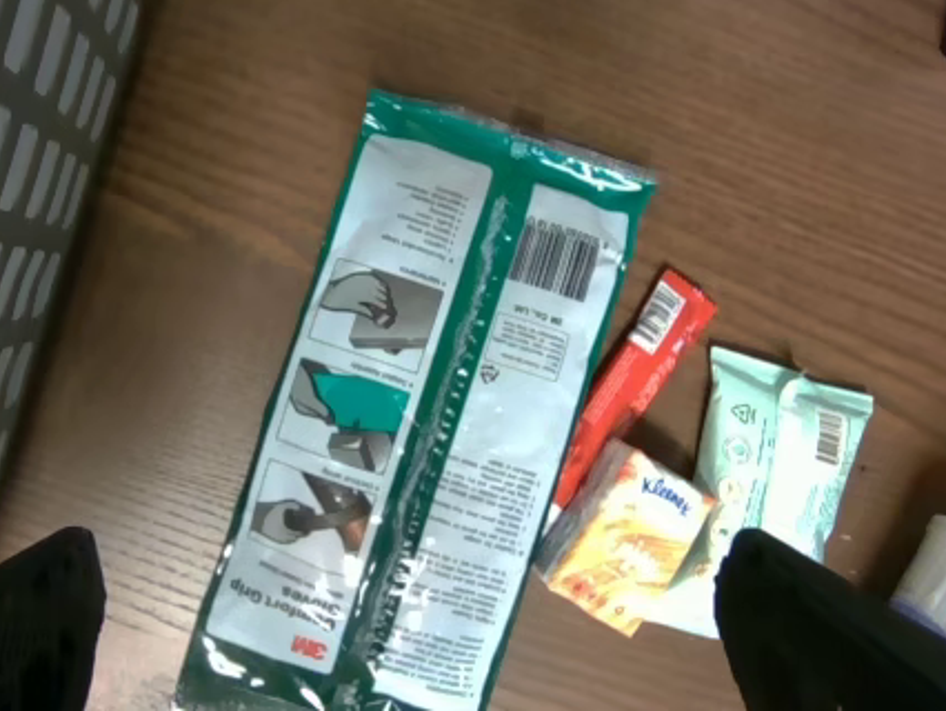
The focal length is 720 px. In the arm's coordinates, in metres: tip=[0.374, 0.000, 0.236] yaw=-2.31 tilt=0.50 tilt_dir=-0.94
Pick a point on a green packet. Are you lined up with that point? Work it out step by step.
Green packet: pixel (360, 607)
Spot straight below the gripper: (350, 404)
Gap right in the picture ≈ 0.006 m
Gap up in the picture ≈ -0.089 m
Picture right, in the arm's axes = (cos(yaw), sin(yaw)) = (cos(-2.31), sin(-2.31)) = (-0.674, -0.739)
Picture up, in the arm's axes = (-sin(yaw), cos(yaw)) = (0.739, -0.674)
Move = gap right · picture right + gap up · picture up = 0.006 · (-0.674, -0.739) + (-0.089) · (0.739, -0.674) = (-0.070, 0.056) m
Target = tip + move = (0.374, 0.000) + (-0.070, 0.056) = (0.304, 0.056) m
Length of the move = √((-0.070)² + 0.056²) = 0.090 m
Lined up (within 0.02 m)? 0.090 ≥ 0.02, so no
